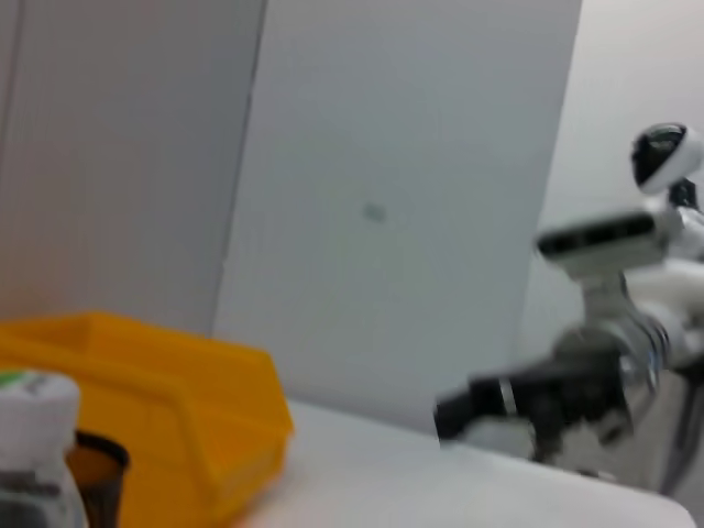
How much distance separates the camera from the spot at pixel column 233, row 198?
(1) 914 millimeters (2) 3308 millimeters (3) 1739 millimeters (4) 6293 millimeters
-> (1) 914 millimeters
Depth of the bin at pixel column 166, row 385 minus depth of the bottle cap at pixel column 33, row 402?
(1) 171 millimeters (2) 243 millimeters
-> (2) 243 millimeters
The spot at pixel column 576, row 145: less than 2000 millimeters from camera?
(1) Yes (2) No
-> (2) No
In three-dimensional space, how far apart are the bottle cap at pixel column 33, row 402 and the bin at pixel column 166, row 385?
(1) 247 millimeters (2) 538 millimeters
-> (1) 247 millimeters
